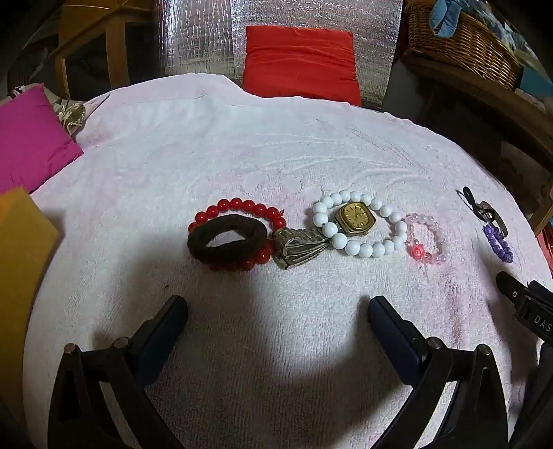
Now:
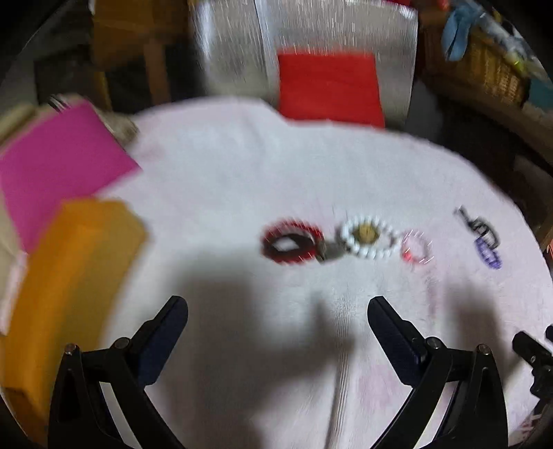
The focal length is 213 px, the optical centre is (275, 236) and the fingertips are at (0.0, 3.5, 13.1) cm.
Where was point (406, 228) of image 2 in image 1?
[409, 211]
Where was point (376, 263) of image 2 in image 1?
[374, 262]
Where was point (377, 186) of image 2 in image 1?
[361, 157]
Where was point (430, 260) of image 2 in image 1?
[447, 256]
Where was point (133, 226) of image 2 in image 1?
[38, 221]
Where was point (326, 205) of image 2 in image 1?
[292, 180]
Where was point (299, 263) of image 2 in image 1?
[245, 268]
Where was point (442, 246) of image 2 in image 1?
[455, 235]
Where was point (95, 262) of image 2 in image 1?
out of view
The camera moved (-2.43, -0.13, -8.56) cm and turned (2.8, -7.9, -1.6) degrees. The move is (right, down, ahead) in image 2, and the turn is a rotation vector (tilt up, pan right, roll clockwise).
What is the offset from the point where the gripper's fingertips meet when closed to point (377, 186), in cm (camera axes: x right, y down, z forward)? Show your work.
Match in image 1: (361, 157)
Lens distortion: too large to triangulate
Depth by eye ~ 29.3 cm
Right of the camera ~ 15.5 cm
Down from the camera ~ -7.7 cm
Offset = (right, down, depth) - fingertips = (15.5, -7.7, 29.3) - (0.0, 3.5, 13.1) = (15.5, -11.2, 16.2) cm
Would the fingertips close on that exact spot? no
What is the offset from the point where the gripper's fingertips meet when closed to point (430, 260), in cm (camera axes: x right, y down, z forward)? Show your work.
Match in image 1: (447, 256)
Lens distortion: noticeable, but triangulation still works here
Corrected for the turn = (447, 256) rotated by (-2.8, 7.9, 1.6) degrees = (503, 276)
Disparity in x = 503 - 430 = 73 px
Pixels from centre = 503 - 275 = 228 px
Depth = (focal length * move right - pixels from centre * move ahead) / disparity = (213 * (-2.43) - 228 * (-8.56)) / 73 = (-517.59 - (-1951.68)) / 73 = 1434.09 / 73 = 19.6 cm
Right of the camera ~ 17.7 cm
Down from the camera ~ 2.7 cm
Offset = (right, down, depth) - fingertips = (17.7, 2.7, 19.6) - (0.0, 3.5, 13.1) = (17.7, -0.8, 6.5) cm
Would the fingertips close on that exact spot? no
